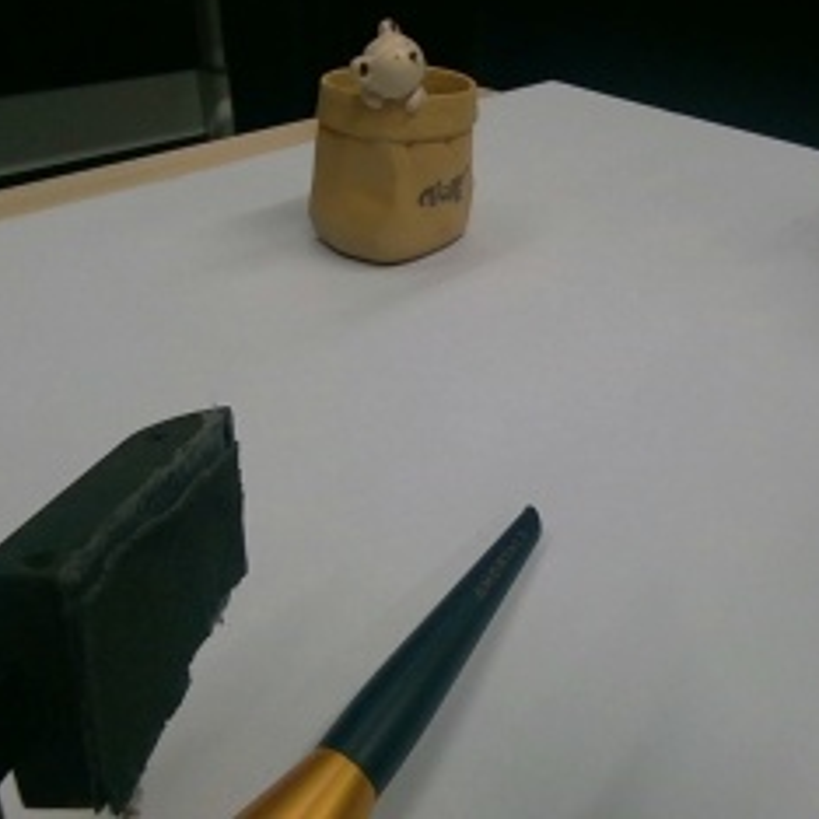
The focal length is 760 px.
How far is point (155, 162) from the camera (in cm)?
52.8
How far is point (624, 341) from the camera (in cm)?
33.2
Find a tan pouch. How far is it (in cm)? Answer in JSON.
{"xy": [390, 169], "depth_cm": 34.6}
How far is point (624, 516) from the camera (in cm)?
24.3
